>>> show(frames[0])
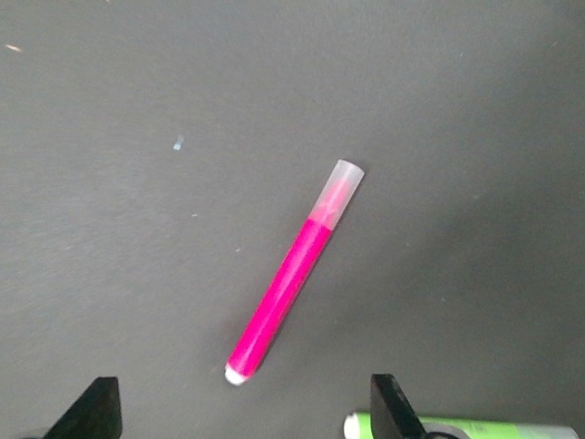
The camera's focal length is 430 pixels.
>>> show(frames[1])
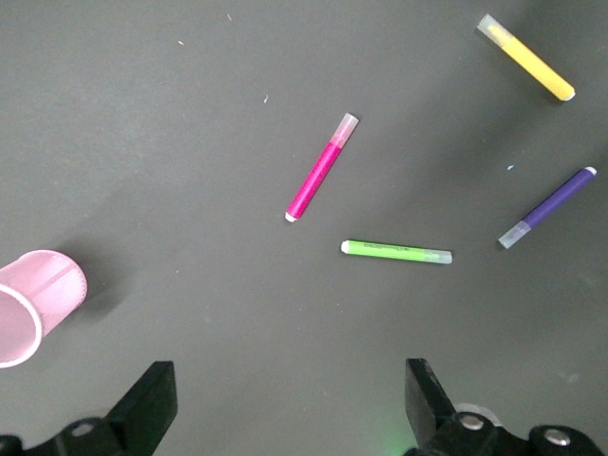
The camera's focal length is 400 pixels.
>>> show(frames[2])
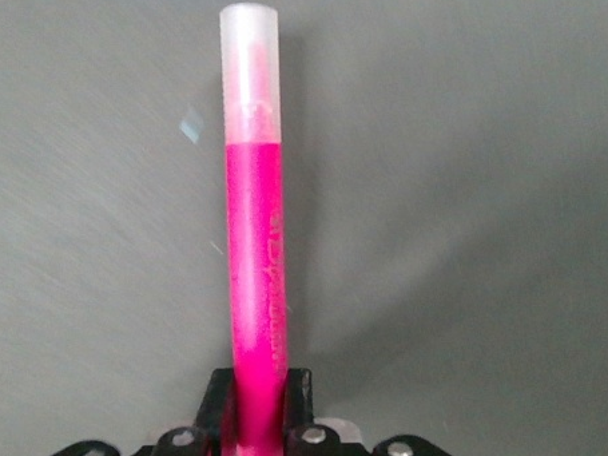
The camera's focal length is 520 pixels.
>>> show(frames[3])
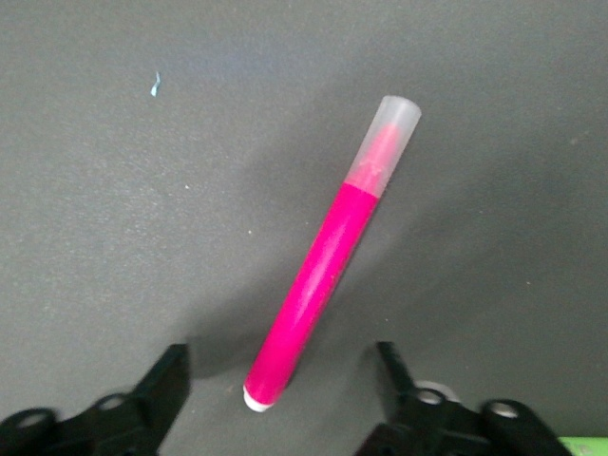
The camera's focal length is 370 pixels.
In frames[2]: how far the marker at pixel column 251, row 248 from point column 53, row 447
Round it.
11 centimeters
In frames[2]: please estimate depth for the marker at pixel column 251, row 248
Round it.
14 centimeters
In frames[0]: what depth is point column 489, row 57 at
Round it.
24 centimeters
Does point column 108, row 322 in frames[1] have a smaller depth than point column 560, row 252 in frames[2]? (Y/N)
N
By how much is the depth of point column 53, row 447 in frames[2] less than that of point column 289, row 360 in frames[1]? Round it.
34 centimeters
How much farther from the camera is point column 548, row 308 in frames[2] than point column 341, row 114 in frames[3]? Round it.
3 centimeters
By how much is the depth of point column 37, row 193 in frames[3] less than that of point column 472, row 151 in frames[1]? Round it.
30 centimeters
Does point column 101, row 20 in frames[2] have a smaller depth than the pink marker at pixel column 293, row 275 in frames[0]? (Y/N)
Y
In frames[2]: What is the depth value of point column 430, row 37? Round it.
16 centimeters
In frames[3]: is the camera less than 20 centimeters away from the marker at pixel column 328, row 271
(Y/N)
Y
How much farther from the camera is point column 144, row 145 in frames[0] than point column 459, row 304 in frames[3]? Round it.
8 centimeters
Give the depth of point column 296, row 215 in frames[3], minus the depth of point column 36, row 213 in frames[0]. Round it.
-8 centimeters
